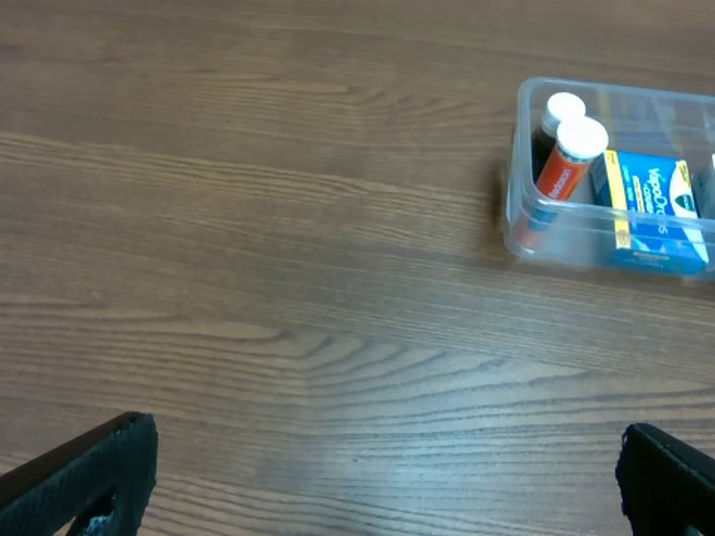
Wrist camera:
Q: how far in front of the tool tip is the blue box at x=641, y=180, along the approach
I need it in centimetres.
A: 36.2 cm
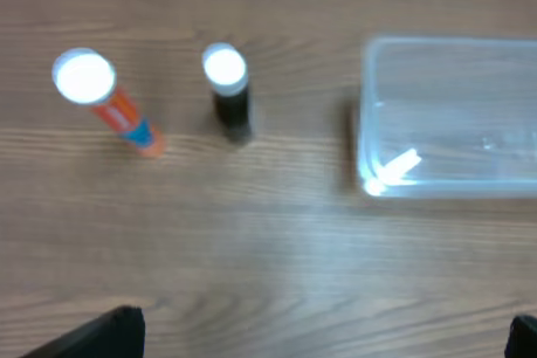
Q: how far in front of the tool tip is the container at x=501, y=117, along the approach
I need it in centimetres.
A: 35.6 cm
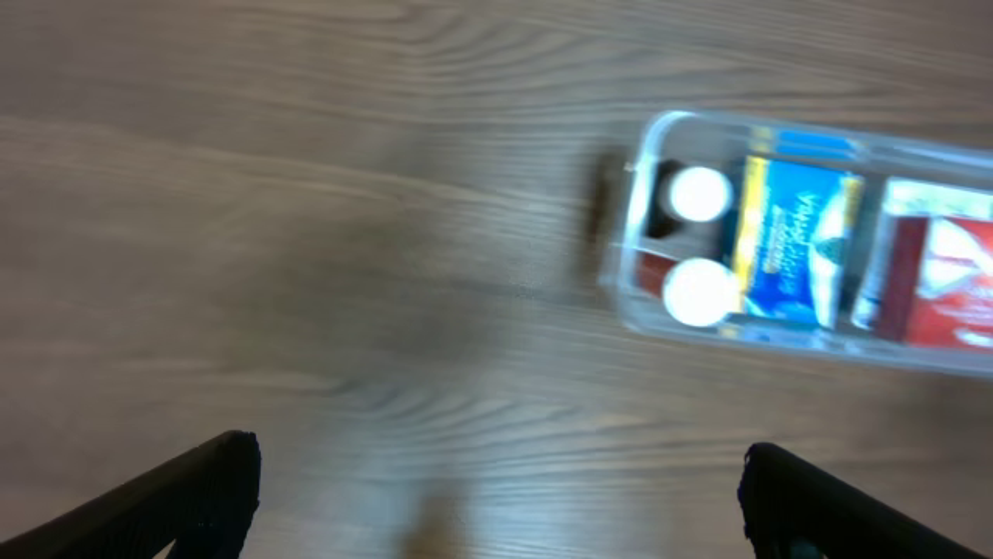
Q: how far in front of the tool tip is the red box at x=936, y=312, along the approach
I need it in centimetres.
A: 21.8 cm
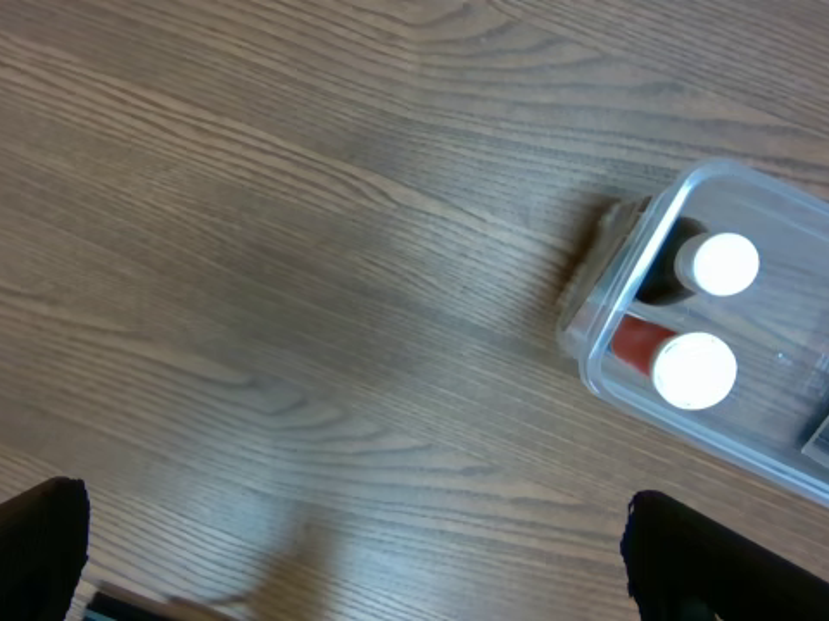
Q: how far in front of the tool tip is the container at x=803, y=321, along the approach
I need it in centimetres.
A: 26.2 cm
